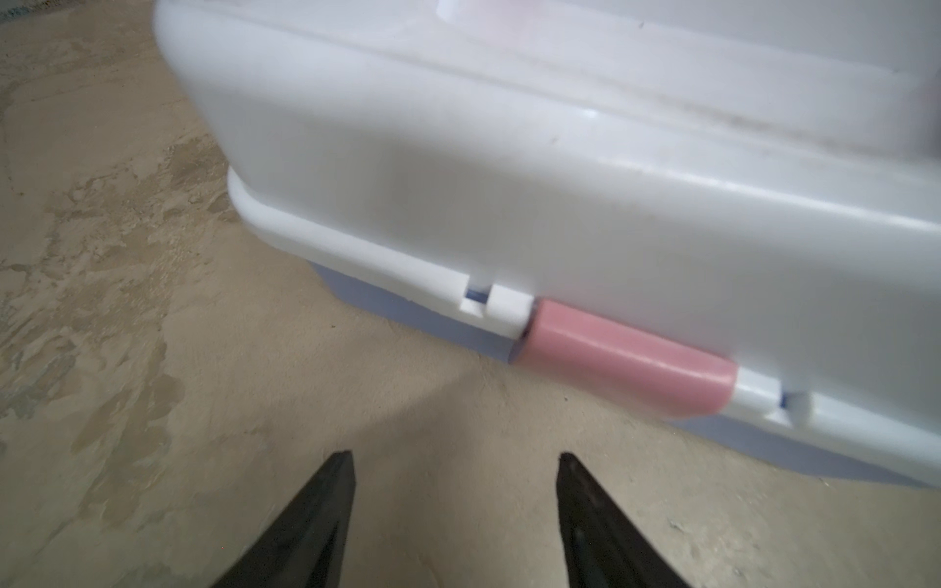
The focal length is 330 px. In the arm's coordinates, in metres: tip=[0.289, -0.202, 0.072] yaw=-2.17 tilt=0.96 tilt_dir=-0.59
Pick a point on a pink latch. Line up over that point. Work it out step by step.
Pink latch: pixel (626, 366)
Where the gripper would land: (451, 475)
Gap right in the picture ≈ 0.043 m
Gap up in the picture ≈ 0.022 m
Picture right, in the arm's axes = (cos(yaw), sin(yaw)) = (cos(-2.17), sin(-2.17)) = (-0.564, -0.826)
Picture up, in the arm's axes = (-sin(yaw), cos(yaw)) = (0.826, -0.564)
Move = gap right × picture right + gap up × picture up = 0.043 × (-0.564, -0.826) + 0.022 × (0.826, -0.564) = (-0.006, -0.048) m
Goal = tip + move = (0.289, -0.202) + (-0.006, -0.048) = (0.283, -0.250) m
Distance to move = √((-0.006)² + (-0.048)²) = 0.048 m
Lined up to begin with (within 0.02 m)? 0.048 ≥ 0.02, so no
